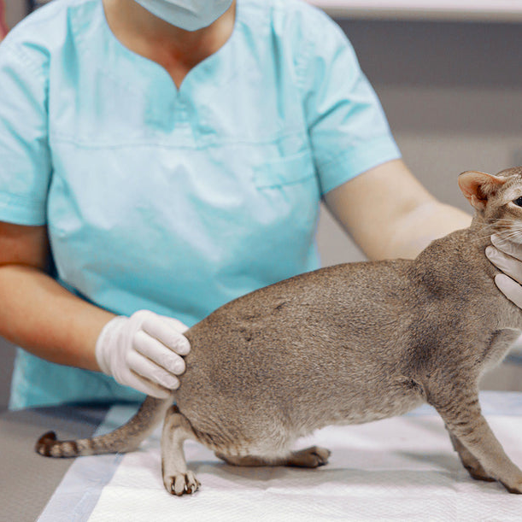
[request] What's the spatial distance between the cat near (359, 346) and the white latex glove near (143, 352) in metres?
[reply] 0.23m
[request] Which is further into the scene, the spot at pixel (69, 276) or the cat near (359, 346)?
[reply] the spot at pixel (69, 276)
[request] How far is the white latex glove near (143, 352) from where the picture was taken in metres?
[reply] 1.35m
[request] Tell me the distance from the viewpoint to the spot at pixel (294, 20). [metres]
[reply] 1.58m
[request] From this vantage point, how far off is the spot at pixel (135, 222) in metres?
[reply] 1.49m
